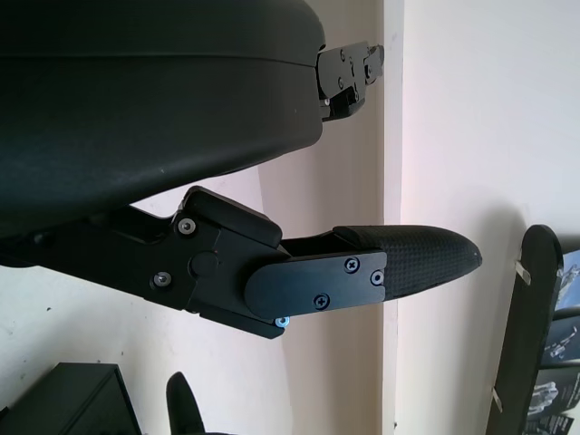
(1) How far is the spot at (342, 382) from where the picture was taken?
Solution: 62 cm
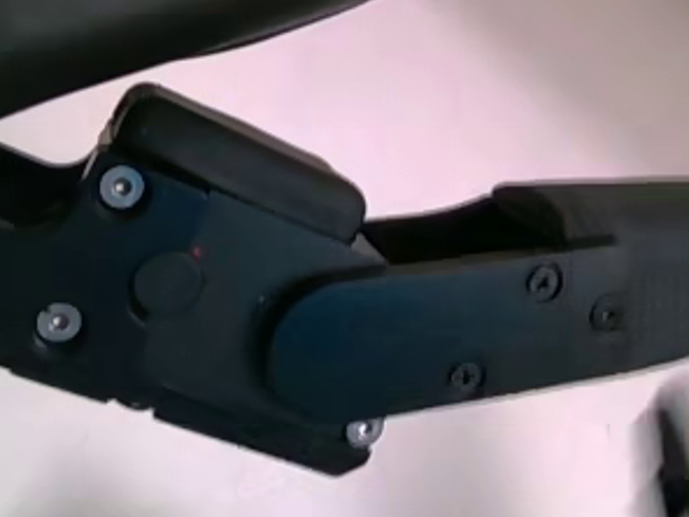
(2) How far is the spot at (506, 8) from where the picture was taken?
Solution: 49 cm
